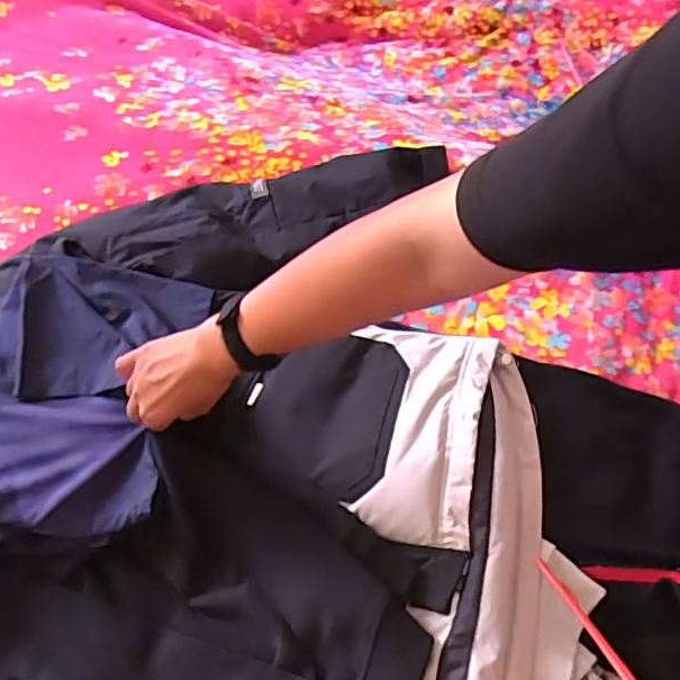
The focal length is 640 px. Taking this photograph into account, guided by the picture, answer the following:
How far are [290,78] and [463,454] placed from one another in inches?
27.27

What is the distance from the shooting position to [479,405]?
2.162 ft

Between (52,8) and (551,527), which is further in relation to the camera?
(52,8)

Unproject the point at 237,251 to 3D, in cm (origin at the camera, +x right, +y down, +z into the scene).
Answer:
(-12.5, -10.9, 78.8)

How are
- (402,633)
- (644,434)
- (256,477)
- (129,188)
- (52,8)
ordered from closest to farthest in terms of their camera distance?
(402,633)
(256,477)
(644,434)
(129,188)
(52,8)

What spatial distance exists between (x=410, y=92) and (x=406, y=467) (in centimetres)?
75.7

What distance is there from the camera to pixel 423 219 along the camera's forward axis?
36.7 centimetres

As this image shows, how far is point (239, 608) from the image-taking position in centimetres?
59.3

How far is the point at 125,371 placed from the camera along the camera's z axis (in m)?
0.592

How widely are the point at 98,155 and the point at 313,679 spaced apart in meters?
0.730

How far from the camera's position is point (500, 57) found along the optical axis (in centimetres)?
116.7

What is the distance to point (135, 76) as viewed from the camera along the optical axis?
99.6 cm

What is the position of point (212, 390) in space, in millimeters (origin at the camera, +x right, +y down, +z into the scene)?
(-109, 44, 555)

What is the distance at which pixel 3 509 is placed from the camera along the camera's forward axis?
24.14 inches

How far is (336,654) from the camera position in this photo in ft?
1.846

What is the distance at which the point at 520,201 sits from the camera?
1.018ft

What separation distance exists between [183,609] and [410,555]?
21.9 cm

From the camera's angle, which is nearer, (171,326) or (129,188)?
(171,326)

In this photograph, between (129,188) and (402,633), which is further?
(129,188)

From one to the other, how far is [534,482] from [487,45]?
0.883m

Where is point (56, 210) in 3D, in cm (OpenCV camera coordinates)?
(-38.9, -17.8, 89.3)

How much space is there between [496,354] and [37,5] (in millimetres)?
943

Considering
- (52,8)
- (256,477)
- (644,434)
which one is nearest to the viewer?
(256,477)
